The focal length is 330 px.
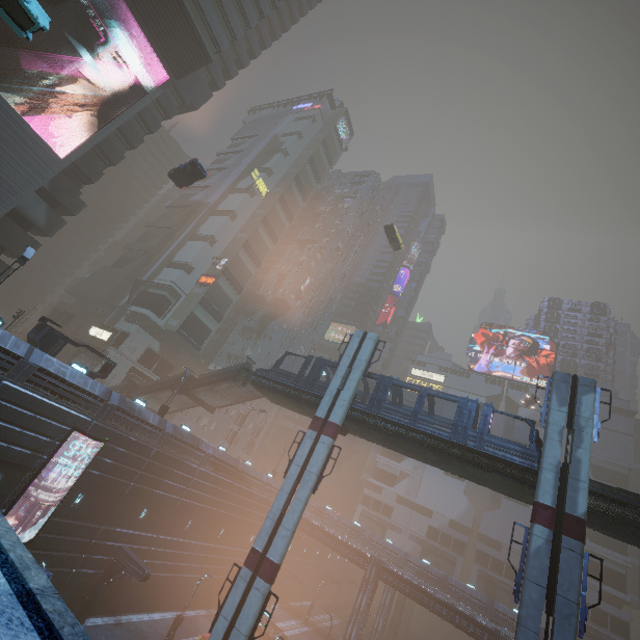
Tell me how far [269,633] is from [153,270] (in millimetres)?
47599

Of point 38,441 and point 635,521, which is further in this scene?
point 38,441

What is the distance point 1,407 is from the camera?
18170mm

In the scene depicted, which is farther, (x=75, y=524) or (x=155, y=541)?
(x=155, y=541)

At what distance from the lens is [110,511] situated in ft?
81.4

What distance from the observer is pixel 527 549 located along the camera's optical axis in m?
17.0

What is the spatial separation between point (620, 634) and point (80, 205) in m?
100

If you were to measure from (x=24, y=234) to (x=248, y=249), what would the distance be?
1176 inches

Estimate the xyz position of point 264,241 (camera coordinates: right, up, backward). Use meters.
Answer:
(-9.77, 13.69, -57.71)

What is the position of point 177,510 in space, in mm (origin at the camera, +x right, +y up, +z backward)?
(-13004, -17280, -30132)

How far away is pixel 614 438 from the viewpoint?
237 ft

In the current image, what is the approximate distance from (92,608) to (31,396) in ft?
55.8

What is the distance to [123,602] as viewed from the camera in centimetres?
2703

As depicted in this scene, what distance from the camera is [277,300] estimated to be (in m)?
65.3

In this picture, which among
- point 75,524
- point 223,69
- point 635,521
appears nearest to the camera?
point 635,521

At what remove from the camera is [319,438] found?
2384 centimetres

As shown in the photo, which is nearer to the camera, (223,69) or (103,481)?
(103,481)

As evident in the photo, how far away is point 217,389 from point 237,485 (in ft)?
38.4

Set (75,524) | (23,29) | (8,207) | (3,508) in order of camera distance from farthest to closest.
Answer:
(8,207) → (75,524) → (3,508) → (23,29)

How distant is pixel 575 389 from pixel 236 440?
50.9 meters

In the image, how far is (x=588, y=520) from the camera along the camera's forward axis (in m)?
19.6

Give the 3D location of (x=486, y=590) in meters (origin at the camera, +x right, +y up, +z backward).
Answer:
(32.15, -52.32, -65.02)

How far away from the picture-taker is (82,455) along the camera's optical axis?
2220 centimetres
